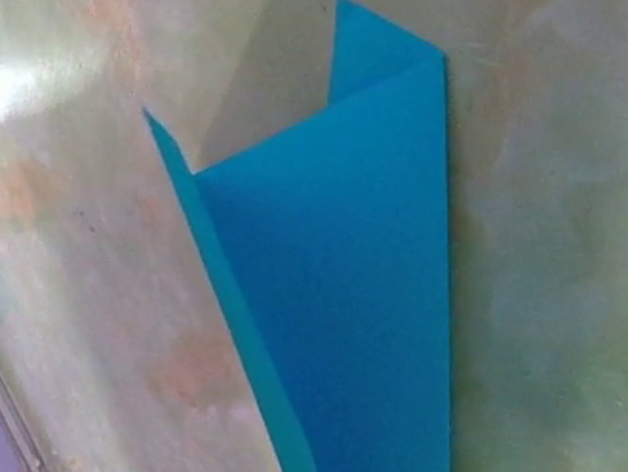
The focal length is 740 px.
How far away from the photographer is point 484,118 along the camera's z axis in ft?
0.307

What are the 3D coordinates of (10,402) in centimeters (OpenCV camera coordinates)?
(-22.6, 12.4, 54.1)

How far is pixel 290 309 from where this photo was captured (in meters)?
0.119

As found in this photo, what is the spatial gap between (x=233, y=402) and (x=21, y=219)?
15.3cm

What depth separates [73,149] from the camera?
0.220 m

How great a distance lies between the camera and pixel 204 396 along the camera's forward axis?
213 millimetres

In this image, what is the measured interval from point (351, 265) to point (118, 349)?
0.173 m

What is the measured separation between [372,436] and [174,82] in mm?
82

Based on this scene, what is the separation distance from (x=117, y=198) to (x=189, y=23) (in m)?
0.079

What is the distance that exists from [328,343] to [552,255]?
40mm

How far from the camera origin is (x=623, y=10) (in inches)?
2.94

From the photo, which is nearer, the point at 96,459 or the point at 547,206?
the point at 547,206

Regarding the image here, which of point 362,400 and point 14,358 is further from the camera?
point 14,358

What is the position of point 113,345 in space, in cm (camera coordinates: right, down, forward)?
(-7.3, 4.0, 26.8)

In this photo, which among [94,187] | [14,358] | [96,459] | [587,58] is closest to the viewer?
[587,58]

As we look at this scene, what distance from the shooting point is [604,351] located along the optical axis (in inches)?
3.63

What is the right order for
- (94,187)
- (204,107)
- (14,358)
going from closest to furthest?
(204,107)
(94,187)
(14,358)

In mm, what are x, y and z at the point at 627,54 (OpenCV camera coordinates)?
(32, -18, 76)

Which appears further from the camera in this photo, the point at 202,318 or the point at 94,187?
the point at 94,187

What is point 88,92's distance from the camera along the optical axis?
0.193 meters

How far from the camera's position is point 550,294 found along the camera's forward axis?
96mm

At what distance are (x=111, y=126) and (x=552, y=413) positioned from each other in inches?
5.23

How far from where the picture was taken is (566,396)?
10.0 centimetres
